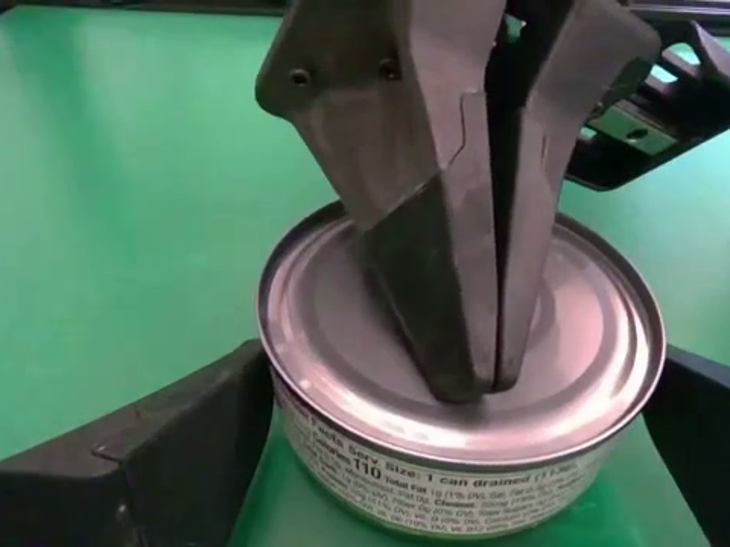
From the camera, how far is the silver tin located at (443, 424)? Tell me briefly.
Maybe 83 mm.
How far do the fingertips need to slide left or right to match up with the silver tin located at (443, 424)? Tell me briefly.
Probably 5 mm left.
